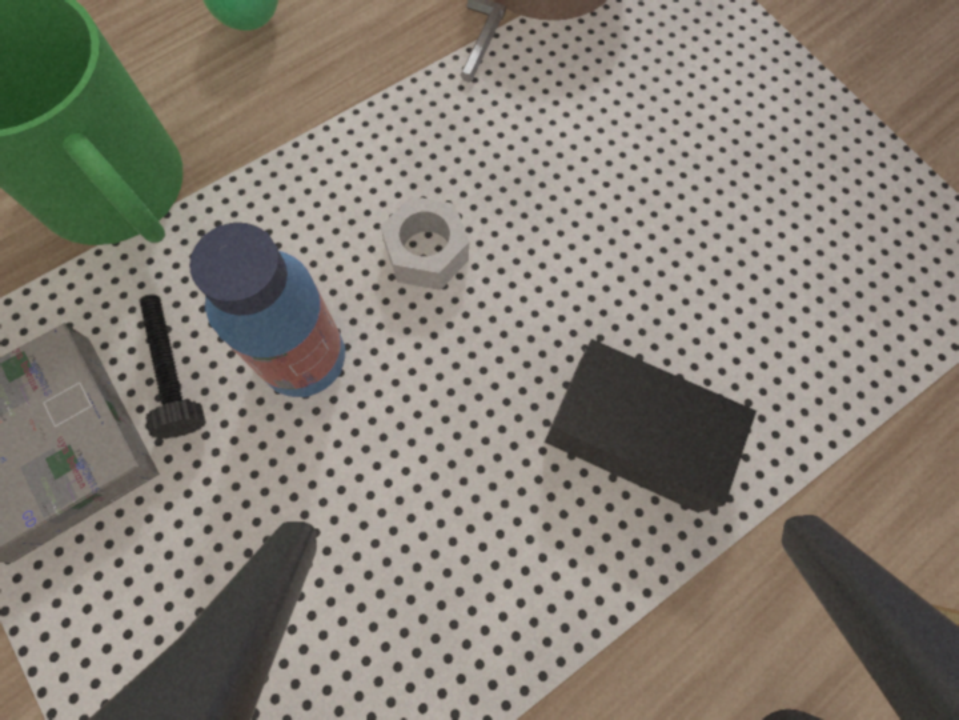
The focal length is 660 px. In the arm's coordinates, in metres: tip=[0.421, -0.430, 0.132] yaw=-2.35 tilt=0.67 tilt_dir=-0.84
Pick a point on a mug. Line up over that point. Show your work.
Mug: at (79, 126)
Going straight down, the gripper lands at: (497, 561)
Gap right in the picture ≈ -0.173 m
Gap up in the picture ≈ 0.172 m
Picture right, in the arm's axes = (cos(yaw), sin(yaw)) = (cos(-2.35), sin(-2.35)) = (-0.703, -0.711)
Picture up, in the arm's axes = (-sin(yaw), cos(yaw)) = (0.711, -0.703)
Move = gap right · picture right + gap up · picture up = -0.173 · (-0.703, -0.711) + 0.172 · (0.711, -0.703) = (0.244, 0.002) m
Target = tip + move = (0.421, -0.430) + (0.244, 0.002) = (0.665, -0.428) m
Length of the move = √(0.244² + 0.002²) = 0.244 m
Lined up before moving (within 0.02 m)? 0.244 ≥ 0.02, so no
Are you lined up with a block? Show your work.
Block: at (651, 428)
Going straight down, the gripper lands at: (497, 561)
Gap right in the picture ≈ 0.065 m
Gap up in the picture ≈ 0.053 m
Picture right, in the arm's axes = (cos(yaw), sin(yaw)) = (cos(-2.35), sin(-2.35)) = (-0.703, -0.711)
Picture up, in the arm's axes = (-sin(yaw), cos(yaw)) = (0.711, -0.703)
Move = gap right · picture right + gap up · picture up = 0.065 · (-0.703, -0.711) + 0.053 · (0.711, -0.703) = (-0.008, -0.083) m
Target = tip + move = (0.421, -0.430) + (-0.008, -0.083) = (0.413, -0.513) m
Length of the move = √((-0.008)² + (-0.083)²) = 0.083 m
Lined up (within 0.02 m)? 0.083 ≥ 0.02, so no
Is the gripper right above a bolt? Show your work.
Bolt: at (173, 408)
Going straight down, the gripper lands at: (497, 561)
Gap right in the picture ≈ -0.142 m
Gap up in the picture ≈ 0.065 m
Picture right, in the arm's axes = (cos(yaw), sin(yaw)) = (cos(-2.35), sin(-2.35)) = (-0.703, -0.711)
Picture up, in the arm's axes = (-sin(yaw), cos(yaw)) = (0.711, -0.703)
Move = gap right · picture right + gap up · picture up = -0.142 · (-0.703, -0.711) + 0.065 · (0.711, -0.703) = (0.146, 0.055) m
Target = tip + move = (0.421, -0.430) + (0.146, 0.055) = (0.567, -0.375) m
Length of the move = √(0.146² + 0.055²) = 0.156 m
Lined up (within 0.02 m)? 0.156 ≥ 0.02, so no
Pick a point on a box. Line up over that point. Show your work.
Box: at (61, 440)
Going straight down, the gripper lands at: (497, 561)
Gap right in the picture ≈ -0.188 m
Gap up in the picture ≈ 0.052 m
Picture right, in the arm's axes = (cos(yaw), sin(yaw)) = (cos(-2.35), sin(-2.35)) = (-0.703, -0.711)
Picture up, in the arm's axes = (-sin(yaw), cos(yaw)) = (0.711, -0.703)
Move = gap right · picture right + gap up · picture up = -0.188 · (-0.703, -0.711) + 0.052 · (0.711, -0.703) = (0.169, 0.097) m
Target = tip + move = (0.421, -0.430) + (0.169, 0.097) = (0.590, -0.333) m
Length of the move = √(0.169² + 0.097²) = 0.195 m
Lined up before moving (within 0.02 m)? 0.195 ≥ 0.02, so no
